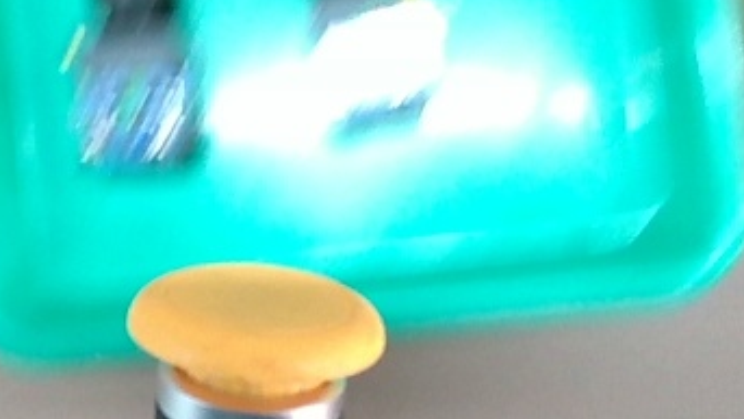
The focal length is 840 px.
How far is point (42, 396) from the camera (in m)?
0.292
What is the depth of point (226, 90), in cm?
28.6
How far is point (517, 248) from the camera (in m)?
0.273
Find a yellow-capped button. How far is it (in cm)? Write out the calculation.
Position in the image: (265, 335)
Endpoints: (131, 335), (385, 335)
Size in pixels = 385 - 131 = 254 px
Actual size ≈ 3.9 cm
Distance from the camera = focal length × actual size / size in pixels = 840 × 3.9 / 254 = 12.9 cm
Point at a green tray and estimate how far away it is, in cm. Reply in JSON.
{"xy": [575, 172], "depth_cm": 27.4}
